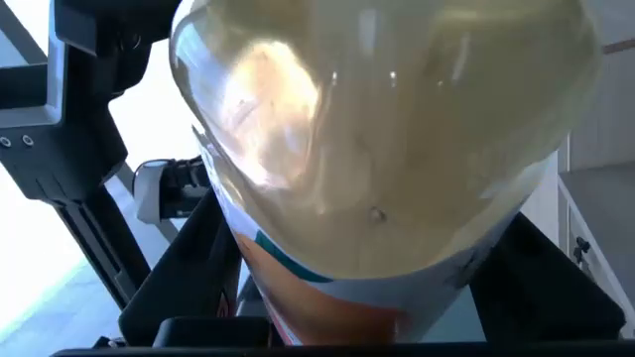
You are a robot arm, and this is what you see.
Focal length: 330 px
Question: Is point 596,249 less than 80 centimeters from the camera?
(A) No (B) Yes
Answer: B

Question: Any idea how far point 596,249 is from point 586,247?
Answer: 1.5 centimeters

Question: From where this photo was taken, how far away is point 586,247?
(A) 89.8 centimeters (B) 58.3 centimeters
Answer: B

